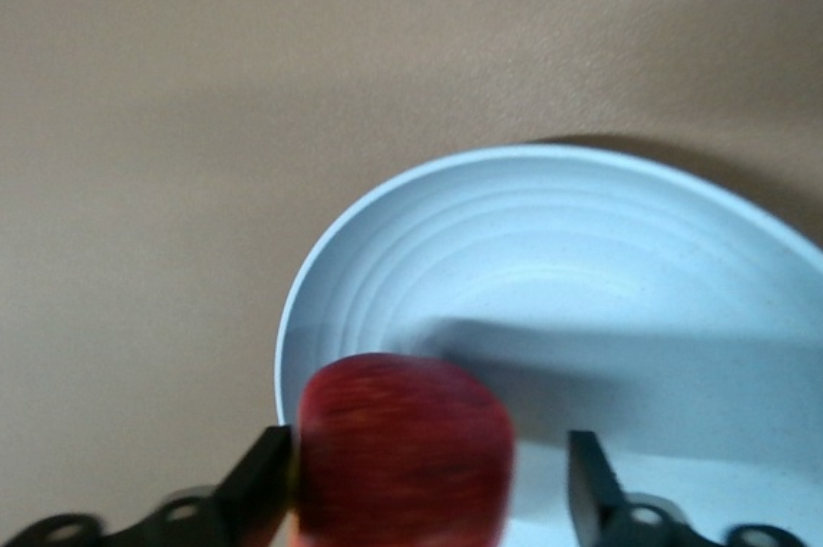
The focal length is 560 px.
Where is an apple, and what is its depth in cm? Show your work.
Location: (405, 441)
Edges: (299, 473), (509, 486)
Size in pixels = √((509 − 299)² + (486 − 473)²) = 210 px
True size ≈ 5.6 cm
Distance = focal length × true size ÷ size in pixels = 560 × 5.6 ÷ 210 = 14.9 cm
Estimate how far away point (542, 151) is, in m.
0.14
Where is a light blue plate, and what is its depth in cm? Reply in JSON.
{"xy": [629, 303], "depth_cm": 15.8}
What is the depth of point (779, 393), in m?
0.15
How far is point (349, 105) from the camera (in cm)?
18.6
